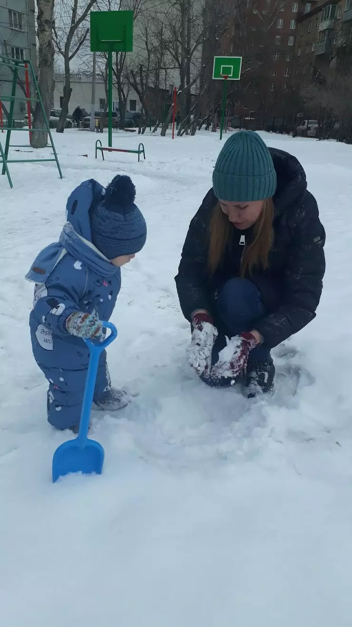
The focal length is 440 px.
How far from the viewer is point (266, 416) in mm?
1693

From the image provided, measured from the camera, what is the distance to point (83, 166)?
25.0 feet

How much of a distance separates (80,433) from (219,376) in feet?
2.08

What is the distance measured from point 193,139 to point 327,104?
7512mm

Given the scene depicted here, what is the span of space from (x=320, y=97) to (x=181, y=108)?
6.29 m

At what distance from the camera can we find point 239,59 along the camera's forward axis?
47.6 feet

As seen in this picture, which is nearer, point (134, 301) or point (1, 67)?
point (134, 301)

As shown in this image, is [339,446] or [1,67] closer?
[339,446]

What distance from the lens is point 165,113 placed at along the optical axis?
796 inches

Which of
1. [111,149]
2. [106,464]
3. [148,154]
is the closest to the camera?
[106,464]

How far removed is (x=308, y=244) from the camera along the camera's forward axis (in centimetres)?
171

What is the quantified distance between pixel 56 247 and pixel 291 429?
3.48ft

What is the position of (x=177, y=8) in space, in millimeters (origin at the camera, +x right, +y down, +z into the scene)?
(74, -13495, 19688)

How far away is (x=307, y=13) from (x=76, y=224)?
125ft

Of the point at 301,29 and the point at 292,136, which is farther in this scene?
the point at 301,29

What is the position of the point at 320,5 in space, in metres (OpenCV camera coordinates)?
(9.64, -20.54, 29.69)

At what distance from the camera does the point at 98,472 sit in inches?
55.6

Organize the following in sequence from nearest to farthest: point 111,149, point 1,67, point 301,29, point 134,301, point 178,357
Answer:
point 178,357 < point 134,301 < point 111,149 < point 1,67 < point 301,29

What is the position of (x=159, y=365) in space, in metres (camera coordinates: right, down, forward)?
(-0.08, 0.24, 2.11)

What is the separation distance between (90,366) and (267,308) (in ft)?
2.83

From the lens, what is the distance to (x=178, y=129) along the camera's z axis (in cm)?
2109

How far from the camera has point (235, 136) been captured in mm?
1544

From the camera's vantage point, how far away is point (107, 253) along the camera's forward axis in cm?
146
